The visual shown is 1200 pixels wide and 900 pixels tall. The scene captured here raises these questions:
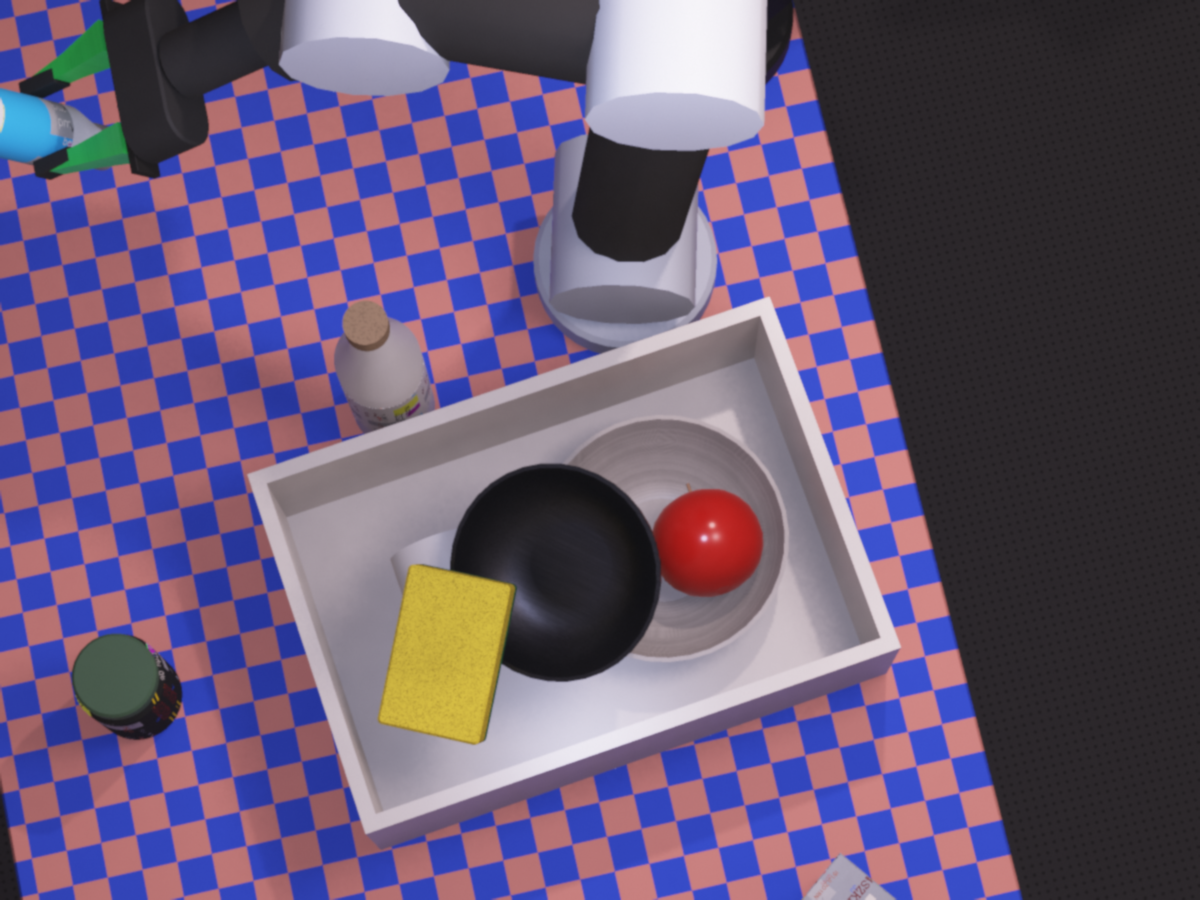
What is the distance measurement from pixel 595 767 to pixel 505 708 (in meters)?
0.09

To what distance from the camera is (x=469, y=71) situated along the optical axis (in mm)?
2210

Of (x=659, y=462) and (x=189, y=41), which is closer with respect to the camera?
(x=189, y=41)

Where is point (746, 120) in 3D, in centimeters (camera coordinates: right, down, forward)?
(8.3, -18.7, 167.2)

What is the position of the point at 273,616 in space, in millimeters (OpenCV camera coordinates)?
(-235, 120, 2120)

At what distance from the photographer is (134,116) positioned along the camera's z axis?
1.83 metres

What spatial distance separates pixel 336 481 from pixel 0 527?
25.7 centimetres

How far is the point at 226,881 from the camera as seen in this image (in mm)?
2079

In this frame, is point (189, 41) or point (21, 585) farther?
point (21, 585)

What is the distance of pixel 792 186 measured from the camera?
218.6 centimetres

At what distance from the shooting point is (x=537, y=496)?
2023mm

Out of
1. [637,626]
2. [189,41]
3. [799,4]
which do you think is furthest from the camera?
[799,4]

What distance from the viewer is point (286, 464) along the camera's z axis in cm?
202.2

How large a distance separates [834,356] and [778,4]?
0.26 metres

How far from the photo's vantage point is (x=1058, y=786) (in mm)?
2739

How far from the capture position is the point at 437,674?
78.19 inches

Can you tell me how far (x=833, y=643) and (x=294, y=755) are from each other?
392mm
